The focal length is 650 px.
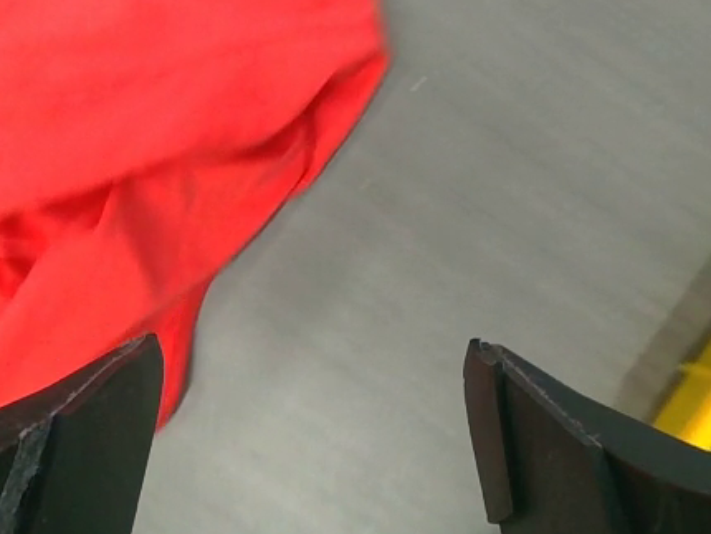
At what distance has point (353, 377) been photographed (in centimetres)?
36.3

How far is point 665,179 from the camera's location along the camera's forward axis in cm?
37.7

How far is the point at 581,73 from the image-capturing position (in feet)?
1.228

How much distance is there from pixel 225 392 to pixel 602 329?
0.217 meters

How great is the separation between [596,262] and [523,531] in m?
0.286

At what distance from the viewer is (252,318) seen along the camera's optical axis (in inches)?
14.16

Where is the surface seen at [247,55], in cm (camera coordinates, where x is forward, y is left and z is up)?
(33.7, 5.7, 11.0)

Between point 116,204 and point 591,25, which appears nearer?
point 116,204

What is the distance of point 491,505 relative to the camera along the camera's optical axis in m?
0.137

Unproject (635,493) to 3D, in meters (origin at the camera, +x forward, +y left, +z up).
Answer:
(0.074, -0.032, -0.026)

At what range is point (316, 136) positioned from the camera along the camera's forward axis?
35.3cm

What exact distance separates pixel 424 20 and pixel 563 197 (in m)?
0.127

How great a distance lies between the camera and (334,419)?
0.362 metres

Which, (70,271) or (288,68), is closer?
(70,271)

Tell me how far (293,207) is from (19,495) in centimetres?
28.9

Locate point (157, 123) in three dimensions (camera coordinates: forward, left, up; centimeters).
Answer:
(31.7, 9.8, 7.1)

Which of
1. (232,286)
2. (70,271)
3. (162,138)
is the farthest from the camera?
(232,286)

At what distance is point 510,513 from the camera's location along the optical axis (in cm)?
12.2

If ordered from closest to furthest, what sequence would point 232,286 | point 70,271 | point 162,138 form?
point 70,271, point 162,138, point 232,286

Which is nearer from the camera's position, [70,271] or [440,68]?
[70,271]

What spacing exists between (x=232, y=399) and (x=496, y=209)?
183mm

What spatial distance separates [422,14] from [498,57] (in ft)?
0.162

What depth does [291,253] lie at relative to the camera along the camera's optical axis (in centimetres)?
36.1
